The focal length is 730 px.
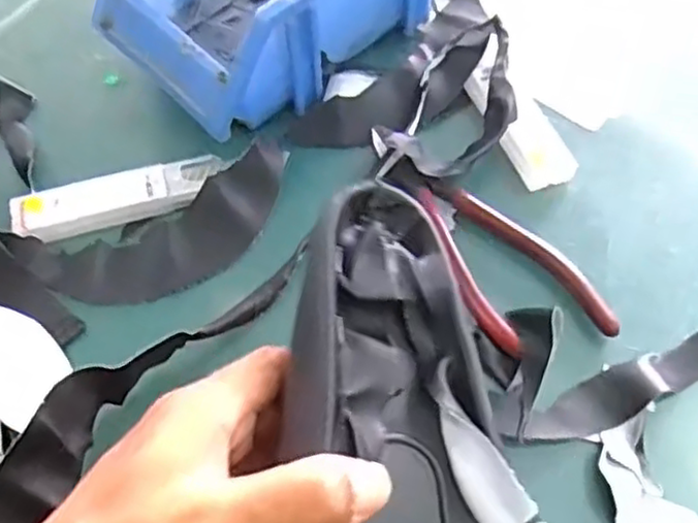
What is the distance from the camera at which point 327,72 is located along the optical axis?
41.8 cm

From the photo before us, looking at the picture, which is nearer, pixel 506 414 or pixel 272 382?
pixel 272 382

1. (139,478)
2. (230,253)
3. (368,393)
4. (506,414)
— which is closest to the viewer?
(139,478)

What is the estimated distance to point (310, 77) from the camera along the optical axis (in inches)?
15.87

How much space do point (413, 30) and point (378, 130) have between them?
86 millimetres

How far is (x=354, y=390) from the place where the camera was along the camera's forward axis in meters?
0.226

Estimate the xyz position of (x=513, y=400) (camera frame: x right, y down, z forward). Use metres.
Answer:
(0.073, 0.062, 0.324)

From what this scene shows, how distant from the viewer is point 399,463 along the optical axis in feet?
0.726

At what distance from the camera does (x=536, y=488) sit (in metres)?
0.307

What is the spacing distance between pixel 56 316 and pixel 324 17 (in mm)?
201

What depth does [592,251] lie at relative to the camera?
36.9cm

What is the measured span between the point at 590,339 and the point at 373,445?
16.6 cm

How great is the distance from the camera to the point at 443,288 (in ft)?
0.787

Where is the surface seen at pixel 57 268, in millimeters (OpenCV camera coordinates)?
(-145, 4, 363)

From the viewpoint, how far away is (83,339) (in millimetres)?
348

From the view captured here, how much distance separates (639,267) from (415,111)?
0.142m

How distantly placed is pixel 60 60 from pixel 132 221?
5.34 inches

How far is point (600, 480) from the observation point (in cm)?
30.6

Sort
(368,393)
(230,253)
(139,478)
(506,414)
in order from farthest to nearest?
(230,253)
(506,414)
(368,393)
(139,478)

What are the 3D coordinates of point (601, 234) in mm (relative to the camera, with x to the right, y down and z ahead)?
(127, -13, 373)

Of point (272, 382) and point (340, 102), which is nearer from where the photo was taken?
point (272, 382)

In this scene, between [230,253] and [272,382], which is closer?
[272,382]

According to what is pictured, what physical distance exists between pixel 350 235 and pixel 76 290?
0.586 ft
